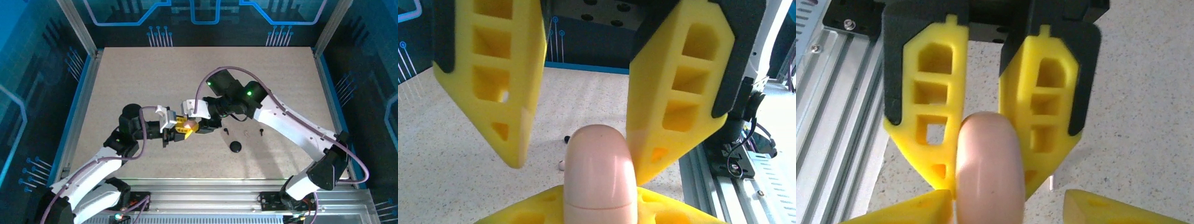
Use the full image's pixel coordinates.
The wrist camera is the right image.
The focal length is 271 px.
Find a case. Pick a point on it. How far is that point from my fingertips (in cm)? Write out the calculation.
Where the fingertips would meet: at (1008, 202), depth: about 9.3 cm
Case: at (989, 189), depth: about 7.4 cm
Forward = object depth - fingertip depth = 7.4 - 9.3 = -1.9 cm
Right of the fingertips: about -0.5 cm
Down from the fingertips: about -1.1 cm
Straight-line distance = sqrt(forward^2 + right^2 + down^2) = sqrt((-1.9)^2 + (-0.5)^2 + (-1.1)^2) = 2.3 cm
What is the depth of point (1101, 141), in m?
0.366
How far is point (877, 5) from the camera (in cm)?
36.1
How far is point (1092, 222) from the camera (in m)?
0.067
